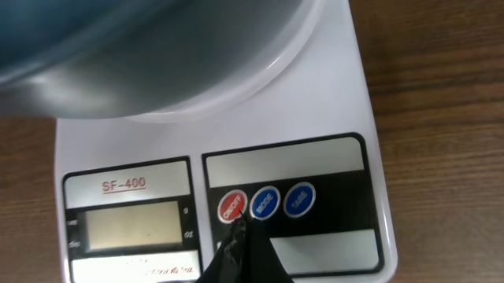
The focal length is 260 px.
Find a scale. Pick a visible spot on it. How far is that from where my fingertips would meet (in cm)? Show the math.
Where the fingertips would meet: at (250, 232), depth ≈ 9.5 cm
Scale: at (276, 160), depth ≈ 10.8 cm
Forward = object depth - fingertip depth = 10.8 - 9.5 = 1.3 cm
Right of the fingertips ≈ 1.1 cm
Down from the fingertips ≈ -2.6 cm
Straight-line distance = √(forward² + right² + down²) = √(1.3² + 1.1² + (-2.6)²) = 3.1 cm
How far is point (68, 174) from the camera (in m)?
0.126
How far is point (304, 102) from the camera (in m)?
0.108
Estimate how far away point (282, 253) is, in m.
0.105
